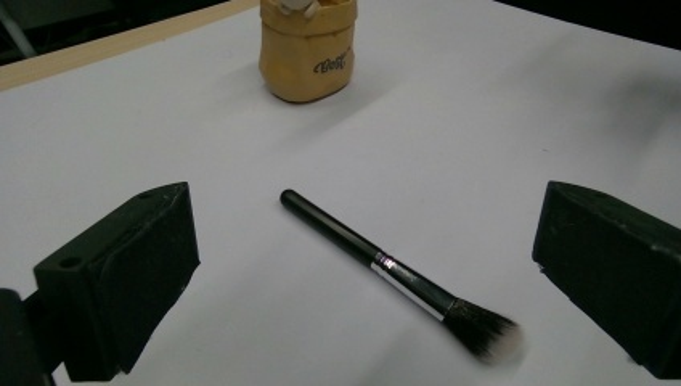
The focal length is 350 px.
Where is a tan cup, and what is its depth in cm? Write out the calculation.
Location: (305, 49)
Opposite edges: (260, 51), (352, 51)
Apparent size = 352 - 260 = 92 px
True size: about 7.6 cm
Distance = focal length * true size / apparent size = 350 * 7.6 / 92 = 28.9 cm
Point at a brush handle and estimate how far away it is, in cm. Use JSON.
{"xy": [436, 301], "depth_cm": 17.2}
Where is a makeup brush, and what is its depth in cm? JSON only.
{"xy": [490, 335], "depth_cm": 15.9}
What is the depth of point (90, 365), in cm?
6.2
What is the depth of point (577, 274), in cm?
8.0
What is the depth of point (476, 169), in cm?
25.4
